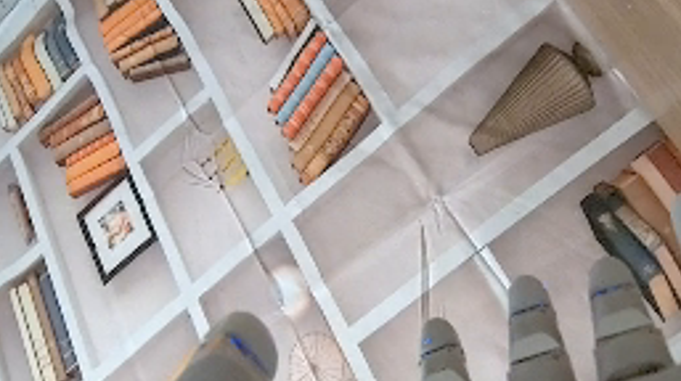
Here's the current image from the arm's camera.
Which one's further back, the spot at pixel (568, 215) or the spot at pixel (242, 117)? -> spot at pixel (242, 117)
Which one's further back, the spot at pixel (359, 38) or the spot at pixel (49, 170)? -> spot at pixel (49, 170)
Which one's further back, the spot at pixel (125, 239) or the spot at pixel (547, 112)? -> spot at pixel (125, 239)
So how far away from us is the spot at pixel (396, 215) in this picture, in inches? -> 23.3
Measure how far the spot at pixel (547, 112) and the spot at pixel (396, 215) are from each other. Report lengths in inches. -> 6.8
